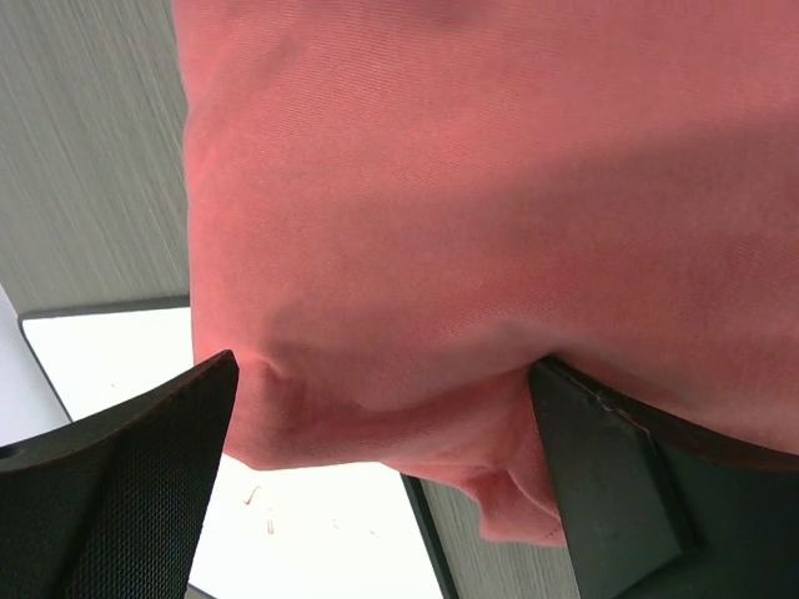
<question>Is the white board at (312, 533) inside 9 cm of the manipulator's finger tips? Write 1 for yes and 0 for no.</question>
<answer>0</answer>
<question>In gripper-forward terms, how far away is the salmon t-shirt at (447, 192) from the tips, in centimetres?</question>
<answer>1.8 cm</answer>
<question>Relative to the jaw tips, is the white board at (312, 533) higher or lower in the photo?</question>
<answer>lower</answer>
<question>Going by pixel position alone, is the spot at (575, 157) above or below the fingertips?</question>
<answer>above</answer>
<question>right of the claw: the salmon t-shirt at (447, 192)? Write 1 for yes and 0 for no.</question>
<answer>1</answer>
